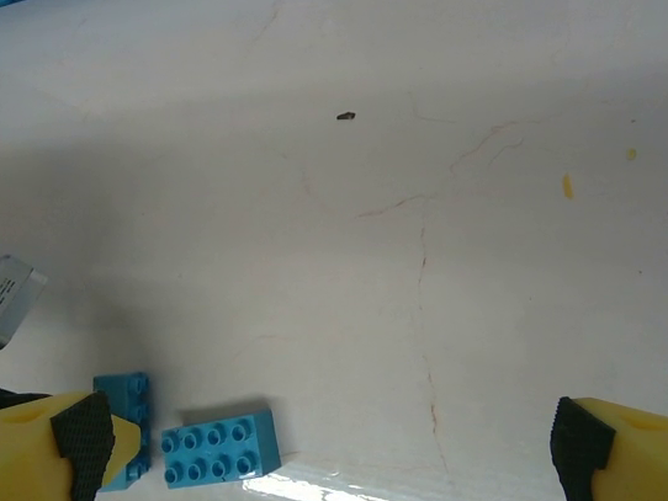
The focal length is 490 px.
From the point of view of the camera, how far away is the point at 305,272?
0.274m

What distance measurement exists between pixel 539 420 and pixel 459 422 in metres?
0.036

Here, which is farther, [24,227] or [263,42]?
[24,227]

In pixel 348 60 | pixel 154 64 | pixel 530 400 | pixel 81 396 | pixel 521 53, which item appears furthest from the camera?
pixel 154 64

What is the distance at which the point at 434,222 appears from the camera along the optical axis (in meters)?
0.249

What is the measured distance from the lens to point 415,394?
0.241 metres

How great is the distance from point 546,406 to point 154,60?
13.06 inches

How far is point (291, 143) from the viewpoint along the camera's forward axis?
29.0cm

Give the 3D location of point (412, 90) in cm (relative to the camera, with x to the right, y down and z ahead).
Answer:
(4.3, -8.8, 26.5)

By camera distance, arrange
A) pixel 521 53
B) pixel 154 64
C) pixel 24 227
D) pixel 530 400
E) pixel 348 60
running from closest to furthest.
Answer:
pixel 530 400 → pixel 521 53 → pixel 348 60 → pixel 154 64 → pixel 24 227

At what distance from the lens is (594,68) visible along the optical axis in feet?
0.754

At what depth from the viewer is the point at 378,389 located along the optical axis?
248 millimetres

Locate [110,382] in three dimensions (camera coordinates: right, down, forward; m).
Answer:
(-0.136, 0.080, 0.291)

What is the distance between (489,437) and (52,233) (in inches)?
13.08

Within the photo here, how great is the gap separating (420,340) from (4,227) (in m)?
0.348

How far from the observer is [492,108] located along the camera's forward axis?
0.246 meters

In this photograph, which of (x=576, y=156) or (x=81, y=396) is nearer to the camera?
(x=81, y=396)

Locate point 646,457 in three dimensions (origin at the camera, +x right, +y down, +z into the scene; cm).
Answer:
(4.5, 3.0, 7.0)

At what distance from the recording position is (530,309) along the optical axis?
226 millimetres

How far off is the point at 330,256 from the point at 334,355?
53 mm

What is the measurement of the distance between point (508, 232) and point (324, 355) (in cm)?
11.4

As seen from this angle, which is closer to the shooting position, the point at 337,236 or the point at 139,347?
the point at 337,236

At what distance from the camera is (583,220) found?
223 mm
